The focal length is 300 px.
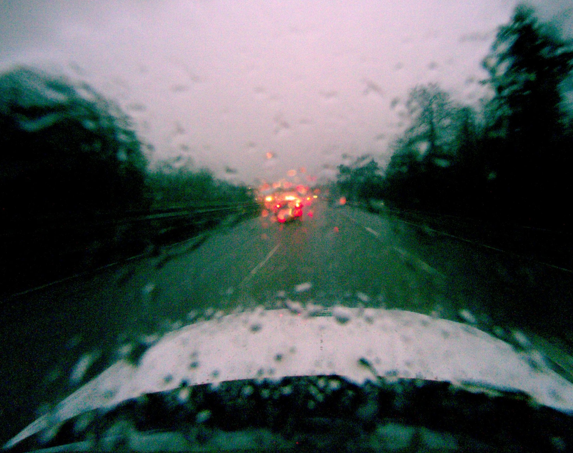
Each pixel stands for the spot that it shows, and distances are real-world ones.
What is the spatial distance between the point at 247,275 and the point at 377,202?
2601 cm

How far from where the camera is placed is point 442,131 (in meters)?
34.8

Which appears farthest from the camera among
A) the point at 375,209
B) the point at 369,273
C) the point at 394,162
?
the point at 394,162

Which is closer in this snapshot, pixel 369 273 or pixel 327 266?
pixel 369 273

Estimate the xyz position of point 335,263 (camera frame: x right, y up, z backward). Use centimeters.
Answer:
(114, -82, -683)

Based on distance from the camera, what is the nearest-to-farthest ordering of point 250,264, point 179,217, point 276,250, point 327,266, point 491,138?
point 327,266, point 250,264, point 276,250, point 179,217, point 491,138

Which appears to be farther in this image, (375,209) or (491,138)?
(375,209)

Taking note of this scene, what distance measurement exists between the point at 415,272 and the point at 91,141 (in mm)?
41316

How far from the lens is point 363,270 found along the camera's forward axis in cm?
606

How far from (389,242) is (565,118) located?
10.3 m

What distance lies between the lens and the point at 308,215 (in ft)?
54.4

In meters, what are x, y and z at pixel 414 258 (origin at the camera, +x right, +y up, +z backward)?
(3.14, -0.79, -7.07)

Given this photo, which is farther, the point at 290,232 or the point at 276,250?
the point at 290,232

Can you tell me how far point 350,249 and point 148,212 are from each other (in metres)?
7.41

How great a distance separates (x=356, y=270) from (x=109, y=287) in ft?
15.0

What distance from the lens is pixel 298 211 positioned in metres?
16.5

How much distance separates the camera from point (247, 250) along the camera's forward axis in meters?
8.97

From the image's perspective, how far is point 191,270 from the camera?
21.7ft

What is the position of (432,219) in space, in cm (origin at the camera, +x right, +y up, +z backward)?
(1004, 44, -1943)

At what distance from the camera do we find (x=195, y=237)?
12430mm

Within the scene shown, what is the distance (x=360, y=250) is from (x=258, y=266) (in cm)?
301

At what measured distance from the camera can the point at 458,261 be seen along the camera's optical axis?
7.00 meters

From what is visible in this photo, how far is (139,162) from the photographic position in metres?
39.1
